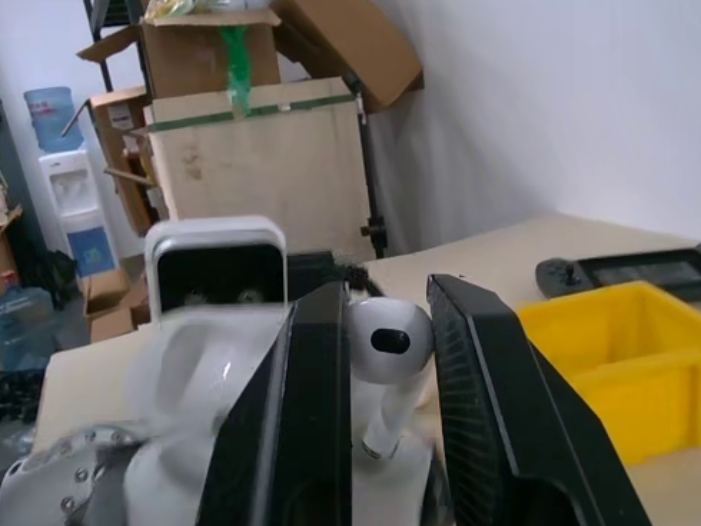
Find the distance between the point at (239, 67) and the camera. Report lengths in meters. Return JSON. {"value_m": 1.022}
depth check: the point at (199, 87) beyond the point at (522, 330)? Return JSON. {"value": true}
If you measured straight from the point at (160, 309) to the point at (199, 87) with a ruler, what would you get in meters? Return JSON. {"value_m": 0.934}
